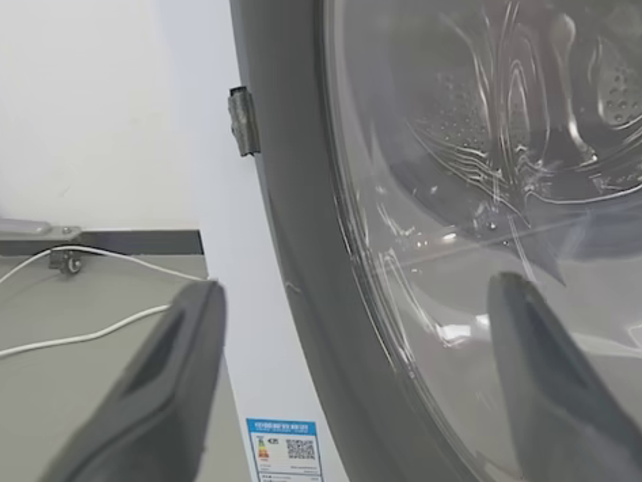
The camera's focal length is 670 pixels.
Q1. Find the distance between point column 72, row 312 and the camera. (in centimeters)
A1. 115.9 cm

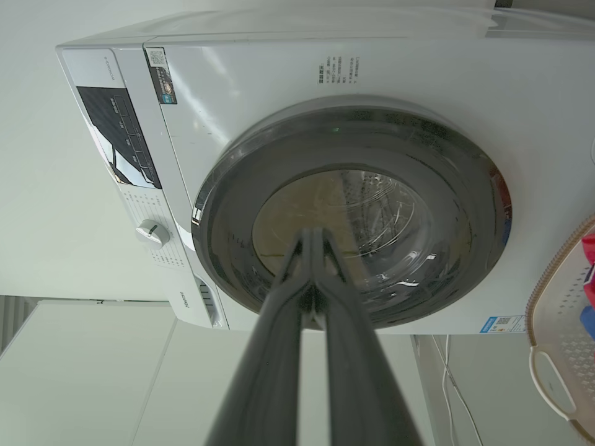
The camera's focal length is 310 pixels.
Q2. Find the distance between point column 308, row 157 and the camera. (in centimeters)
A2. 38.0 cm

